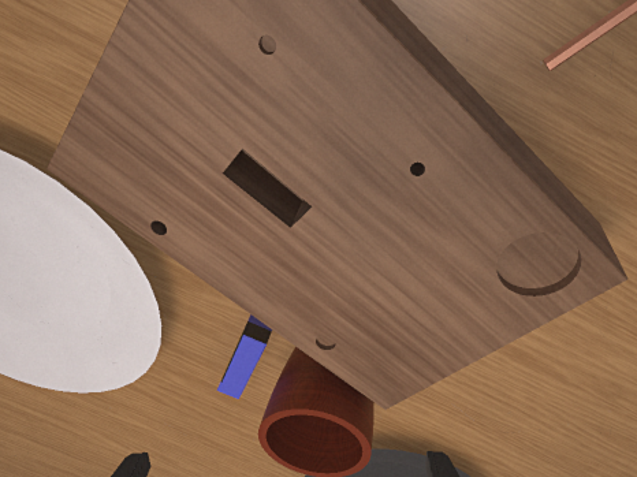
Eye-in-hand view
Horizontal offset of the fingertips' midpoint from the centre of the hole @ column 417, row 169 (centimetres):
3.0
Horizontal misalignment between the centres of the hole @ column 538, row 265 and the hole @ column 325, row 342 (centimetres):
11.1
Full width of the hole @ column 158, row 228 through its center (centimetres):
0.8
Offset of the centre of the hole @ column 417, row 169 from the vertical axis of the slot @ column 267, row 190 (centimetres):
6.3
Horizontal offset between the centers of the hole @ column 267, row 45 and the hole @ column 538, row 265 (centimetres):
14.0
